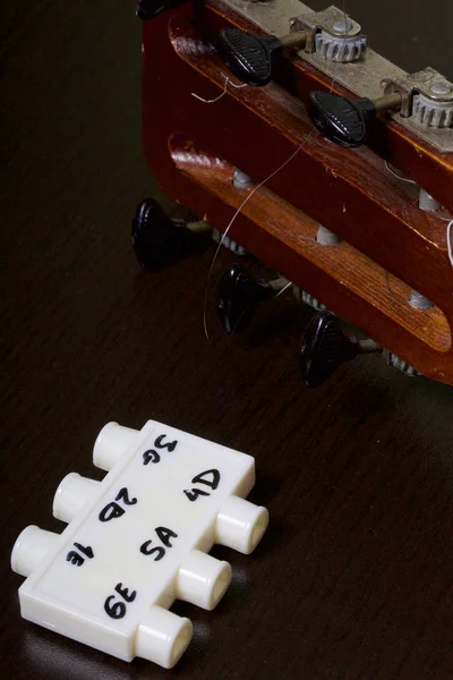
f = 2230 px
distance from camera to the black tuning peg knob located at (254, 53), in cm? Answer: 66.7 centimetres.
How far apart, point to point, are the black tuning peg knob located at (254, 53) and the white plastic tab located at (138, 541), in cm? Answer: 15.0 centimetres.
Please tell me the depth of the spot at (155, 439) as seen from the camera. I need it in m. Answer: 0.667 metres.
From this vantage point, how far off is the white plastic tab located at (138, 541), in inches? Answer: 25.1 inches.
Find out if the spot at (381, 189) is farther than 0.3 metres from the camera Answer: Yes.
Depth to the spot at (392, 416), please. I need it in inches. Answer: 27.6 inches.
